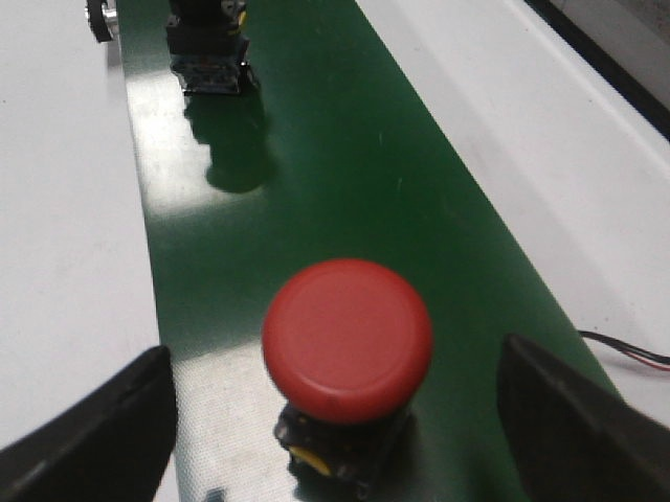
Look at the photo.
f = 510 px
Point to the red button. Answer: column 349, row 340
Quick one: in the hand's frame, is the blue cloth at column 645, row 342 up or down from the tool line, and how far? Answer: The camera can't see the blue cloth from here.
